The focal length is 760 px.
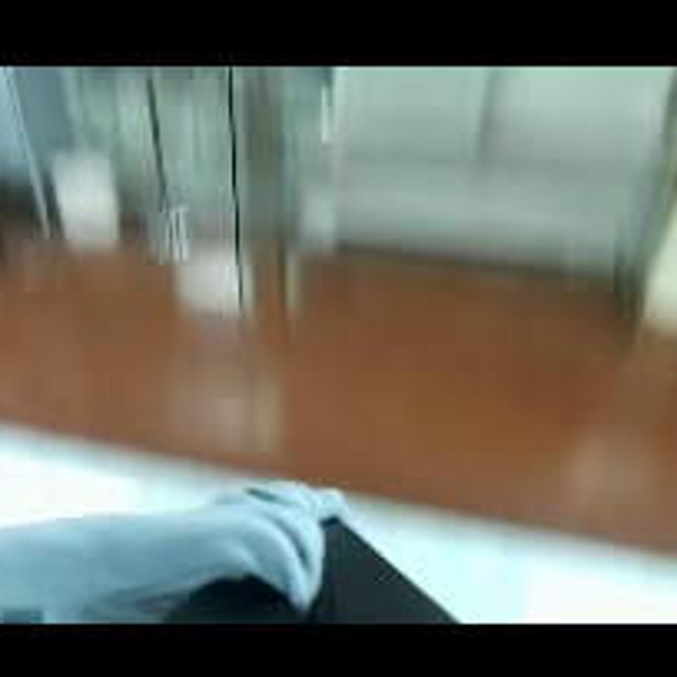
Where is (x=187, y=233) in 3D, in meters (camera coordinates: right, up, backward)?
(-0.270, 0.187, -1.361)

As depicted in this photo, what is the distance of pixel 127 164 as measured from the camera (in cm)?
131.1

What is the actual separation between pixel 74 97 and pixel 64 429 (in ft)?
2.06

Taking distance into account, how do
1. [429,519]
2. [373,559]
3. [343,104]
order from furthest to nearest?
[343,104], [429,519], [373,559]

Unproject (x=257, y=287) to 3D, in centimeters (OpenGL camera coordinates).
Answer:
(-12.6, 7.9, -117.7)

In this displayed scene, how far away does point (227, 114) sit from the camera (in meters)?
1.22

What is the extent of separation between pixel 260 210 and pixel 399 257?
0.25 m

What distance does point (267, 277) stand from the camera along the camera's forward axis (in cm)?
120.2

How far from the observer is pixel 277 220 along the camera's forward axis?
1.32 meters

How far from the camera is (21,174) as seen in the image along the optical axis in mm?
1354

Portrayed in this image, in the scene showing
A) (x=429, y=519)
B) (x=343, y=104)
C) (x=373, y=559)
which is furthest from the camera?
(x=343, y=104)

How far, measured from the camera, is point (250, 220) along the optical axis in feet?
4.37

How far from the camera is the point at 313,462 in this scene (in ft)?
2.85

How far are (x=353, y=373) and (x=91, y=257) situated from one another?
1.700 ft

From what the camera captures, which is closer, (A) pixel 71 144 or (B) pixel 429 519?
(B) pixel 429 519

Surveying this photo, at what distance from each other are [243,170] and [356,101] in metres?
0.22

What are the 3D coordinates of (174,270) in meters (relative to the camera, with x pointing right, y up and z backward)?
(-0.263, 0.109, -1.217)

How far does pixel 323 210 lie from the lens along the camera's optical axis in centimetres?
130.8

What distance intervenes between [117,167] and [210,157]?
0.572 feet

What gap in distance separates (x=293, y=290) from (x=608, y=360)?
462mm

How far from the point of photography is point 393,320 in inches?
43.84

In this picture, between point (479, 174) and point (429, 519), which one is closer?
point (429, 519)
